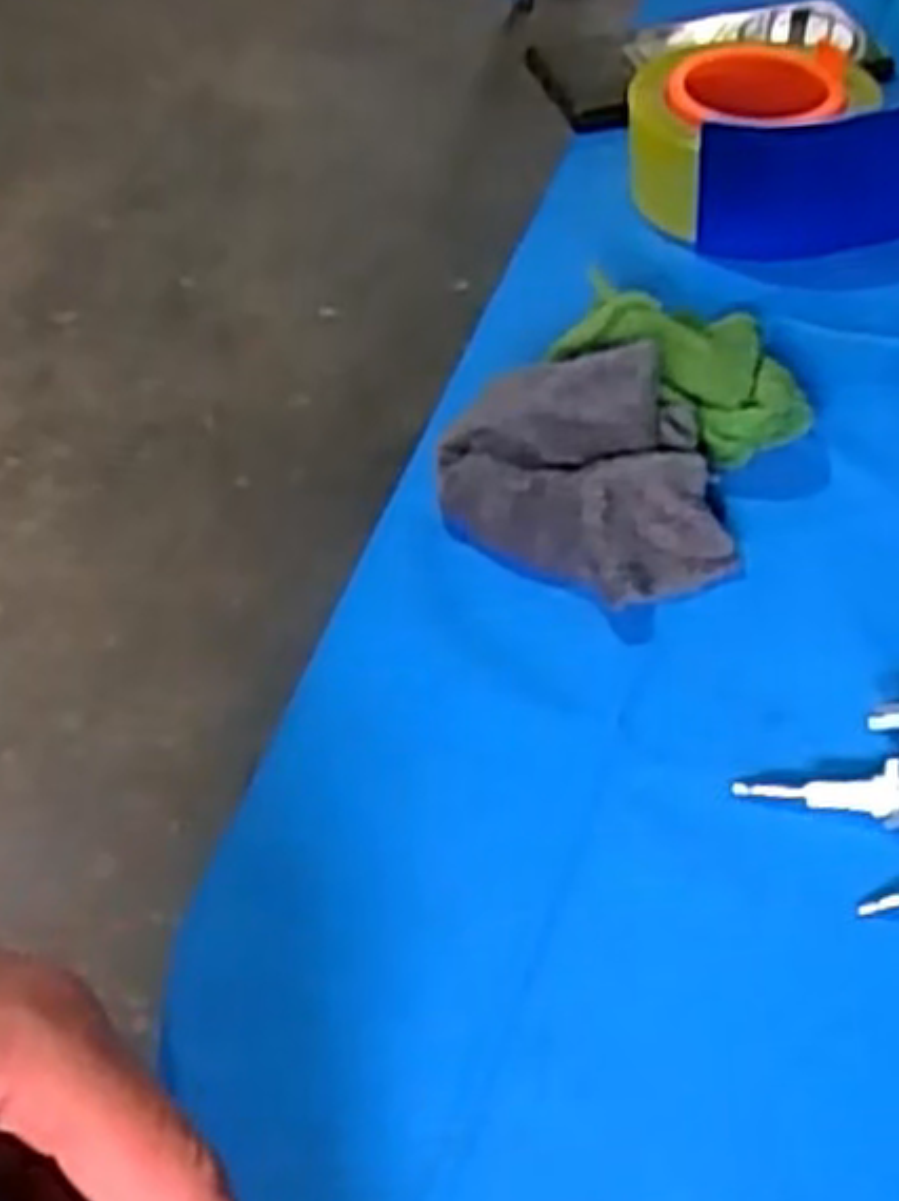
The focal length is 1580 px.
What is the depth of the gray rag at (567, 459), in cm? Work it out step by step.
Endpoints: (537, 360), (622, 611)
Physical size ~ 8.7 cm
Apparent size = sqrt((622 - 537)**2 + (611 - 360)**2) = 265 px
Depth = focal length * physical size / apparent size = 1580 * 8.7 / 265 = 51.9 cm
